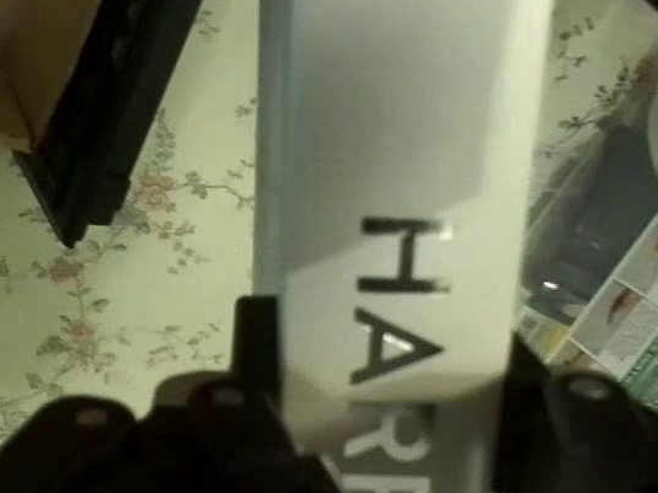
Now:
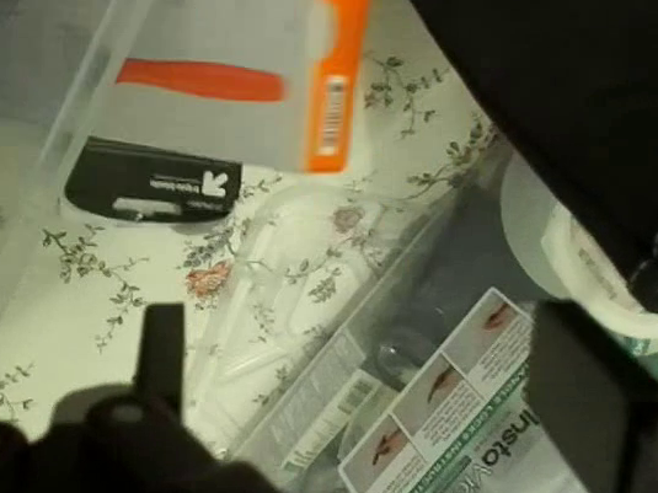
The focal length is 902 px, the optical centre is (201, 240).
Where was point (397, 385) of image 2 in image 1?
[564, 317]
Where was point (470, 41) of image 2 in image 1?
out of view
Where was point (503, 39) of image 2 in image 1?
out of view
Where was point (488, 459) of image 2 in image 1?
out of view
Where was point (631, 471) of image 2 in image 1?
on the gripper
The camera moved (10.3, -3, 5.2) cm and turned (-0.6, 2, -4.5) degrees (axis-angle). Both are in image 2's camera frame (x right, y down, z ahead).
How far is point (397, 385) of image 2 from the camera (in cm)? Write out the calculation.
Match in image 1: (564, 317)
Lens distortion: small
With the camera's turn undone = (564, 317) rotated by (0.6, -2, 4.5) degrees = (521, 333)
Disparity in x = 521 - 397 = 124 px
Pixels from centre = 521 - 201 = 320 px
Depth = (focal length * move right - pixels from centre * move ahead) / disparity = (902 * 10.3 - 320 * 5.2) / 124 = (9290.6 - 1664) / 124 = 7626.6 / 124 = 61.5 cm
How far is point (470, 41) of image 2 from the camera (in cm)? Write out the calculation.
Match in image 1: out of view, so can't triangulate
Depth ~ 40.5 cm
